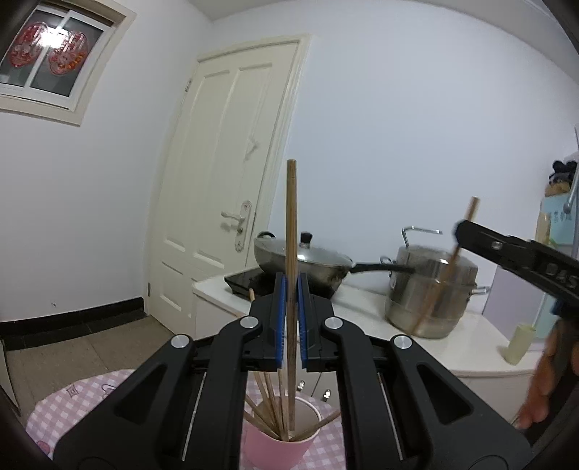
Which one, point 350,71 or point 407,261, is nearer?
point 407,261

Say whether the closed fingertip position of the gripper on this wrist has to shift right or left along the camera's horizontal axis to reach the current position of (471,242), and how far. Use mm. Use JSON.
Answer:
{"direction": "right", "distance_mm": 124}

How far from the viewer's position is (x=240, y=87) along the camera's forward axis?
3.697 feet

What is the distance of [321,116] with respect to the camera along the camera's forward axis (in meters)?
0.95

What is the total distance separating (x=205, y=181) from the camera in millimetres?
1188

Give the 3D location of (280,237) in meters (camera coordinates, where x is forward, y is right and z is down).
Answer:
(1.012, -0.046, 0.063)

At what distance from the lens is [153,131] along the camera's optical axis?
126.8 cm

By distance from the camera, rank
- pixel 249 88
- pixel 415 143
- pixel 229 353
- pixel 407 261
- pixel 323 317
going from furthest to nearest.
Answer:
pixel 249 88, pixel 415 143, pixel 407 261, pixel 323 317, pixel 229 353

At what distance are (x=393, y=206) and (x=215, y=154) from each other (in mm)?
957

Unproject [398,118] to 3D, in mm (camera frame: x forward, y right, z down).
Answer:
(828, 473, -464)

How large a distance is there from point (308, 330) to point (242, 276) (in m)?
0.59

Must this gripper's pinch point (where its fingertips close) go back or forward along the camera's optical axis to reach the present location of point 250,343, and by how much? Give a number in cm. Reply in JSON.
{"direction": "back", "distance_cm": 5.8}

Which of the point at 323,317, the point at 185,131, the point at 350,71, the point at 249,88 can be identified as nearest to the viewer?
the point at 323,317

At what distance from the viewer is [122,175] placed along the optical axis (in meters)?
1.14

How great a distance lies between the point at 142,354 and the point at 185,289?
0.54m

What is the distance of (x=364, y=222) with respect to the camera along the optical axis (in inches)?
34.83

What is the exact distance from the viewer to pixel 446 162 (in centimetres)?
75.6

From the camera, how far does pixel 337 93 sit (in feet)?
3.04

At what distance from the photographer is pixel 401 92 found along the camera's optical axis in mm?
816

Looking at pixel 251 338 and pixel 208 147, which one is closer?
pixel 251 338

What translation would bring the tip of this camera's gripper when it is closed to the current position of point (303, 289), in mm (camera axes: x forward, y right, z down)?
(-27, 6, -3)

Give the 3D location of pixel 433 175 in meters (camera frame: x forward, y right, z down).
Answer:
(0.780, 0.589, -0.200)

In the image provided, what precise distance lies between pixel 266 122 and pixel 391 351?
3.742 feet

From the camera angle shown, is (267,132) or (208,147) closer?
(267,132)

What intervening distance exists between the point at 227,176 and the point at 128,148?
2.531 ft

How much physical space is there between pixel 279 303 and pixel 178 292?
1439 millimetres

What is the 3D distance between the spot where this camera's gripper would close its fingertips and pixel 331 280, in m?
0.50
